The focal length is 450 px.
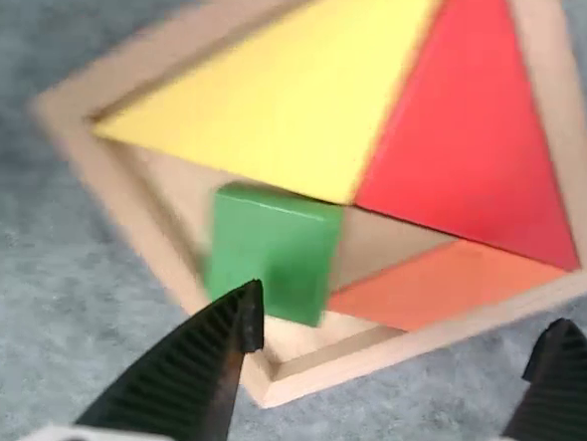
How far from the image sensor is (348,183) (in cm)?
12.0

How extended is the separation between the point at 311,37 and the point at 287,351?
104 mm

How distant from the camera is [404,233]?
5.02 inches

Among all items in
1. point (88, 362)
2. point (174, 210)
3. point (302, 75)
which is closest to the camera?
point (302, 75)

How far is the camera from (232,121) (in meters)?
0.114

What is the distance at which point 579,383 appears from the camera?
3.42 inches

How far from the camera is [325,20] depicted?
0.104 metres

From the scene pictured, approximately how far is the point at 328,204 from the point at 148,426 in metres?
0.070

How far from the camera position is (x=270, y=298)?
0.438 feet

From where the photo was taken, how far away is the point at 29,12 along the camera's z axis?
4.49 inches

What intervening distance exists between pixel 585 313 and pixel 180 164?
0.461 ft

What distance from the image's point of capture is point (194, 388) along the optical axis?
0.289 ft

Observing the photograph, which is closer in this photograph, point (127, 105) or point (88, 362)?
point (127, 105)

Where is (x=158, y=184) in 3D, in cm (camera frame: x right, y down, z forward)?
(-3.9, -1.0, 13.1)

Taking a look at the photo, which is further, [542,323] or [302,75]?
[542,323]

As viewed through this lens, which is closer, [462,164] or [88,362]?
[462,164]

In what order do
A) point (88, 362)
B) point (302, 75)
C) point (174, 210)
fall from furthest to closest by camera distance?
point (88, 362) → point (174, 210) → point (302, 75)

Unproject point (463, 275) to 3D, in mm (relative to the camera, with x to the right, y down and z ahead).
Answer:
(50, 16, 132)

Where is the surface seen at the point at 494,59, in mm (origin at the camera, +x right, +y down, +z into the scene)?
(48, -39, 107)

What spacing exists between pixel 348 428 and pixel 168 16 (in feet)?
0.511

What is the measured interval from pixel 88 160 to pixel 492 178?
4.27 inches

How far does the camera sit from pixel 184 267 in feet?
0.442

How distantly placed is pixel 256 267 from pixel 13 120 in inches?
3.08
